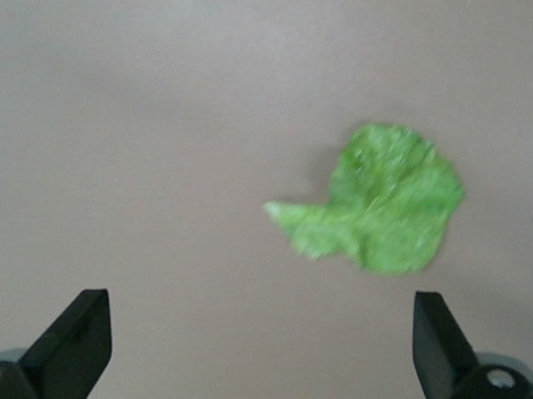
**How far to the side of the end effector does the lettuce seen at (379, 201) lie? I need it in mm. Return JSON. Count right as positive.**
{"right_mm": 84}

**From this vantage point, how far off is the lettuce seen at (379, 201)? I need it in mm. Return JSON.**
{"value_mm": 445}

